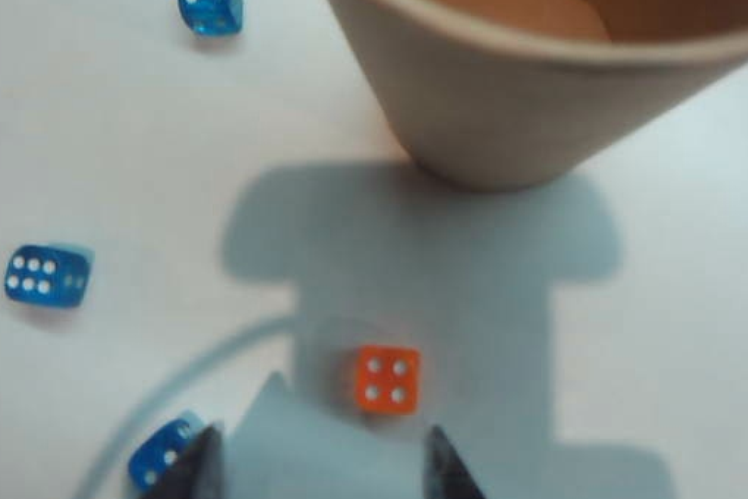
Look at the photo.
Input: Which piece, left or right, would the orange die at x=387, y=377 land in if the picture were sliced top to bottom at a point between the orange die at x=387, y=377 and the paper cup?
Output: left
Input: Which way should the gripper drift, left or right, to steer clear of the paper cup?
Output: left
